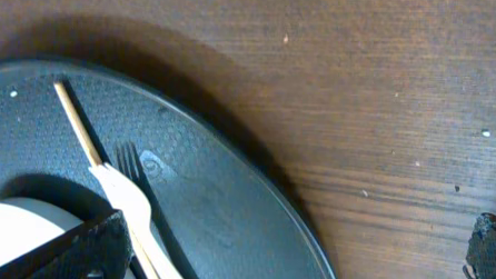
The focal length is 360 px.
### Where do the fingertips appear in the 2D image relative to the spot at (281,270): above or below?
Above.

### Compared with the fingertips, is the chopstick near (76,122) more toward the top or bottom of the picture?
Top.

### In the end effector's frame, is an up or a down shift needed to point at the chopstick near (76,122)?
Down.

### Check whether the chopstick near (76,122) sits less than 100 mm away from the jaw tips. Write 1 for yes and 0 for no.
0

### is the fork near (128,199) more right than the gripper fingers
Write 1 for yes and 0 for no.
0

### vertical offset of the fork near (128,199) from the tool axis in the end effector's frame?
Down 10 cm.

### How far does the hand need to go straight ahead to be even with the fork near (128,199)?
Approximately 13 cm.

